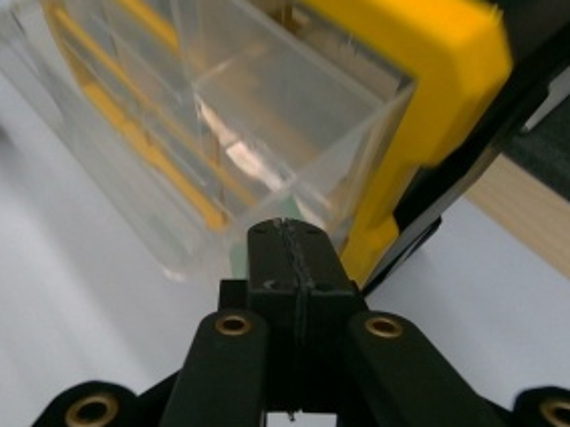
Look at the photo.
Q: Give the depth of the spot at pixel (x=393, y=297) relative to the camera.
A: 41.5 centimeters
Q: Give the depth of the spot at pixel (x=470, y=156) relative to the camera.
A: 22.5 centimeters
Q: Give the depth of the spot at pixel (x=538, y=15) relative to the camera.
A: 13.0 centimeters
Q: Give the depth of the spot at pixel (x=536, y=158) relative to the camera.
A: 143.4 centimeters
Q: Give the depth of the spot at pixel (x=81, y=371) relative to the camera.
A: 36.1 centimeters
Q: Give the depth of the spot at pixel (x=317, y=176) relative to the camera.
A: 12.7 centimeters
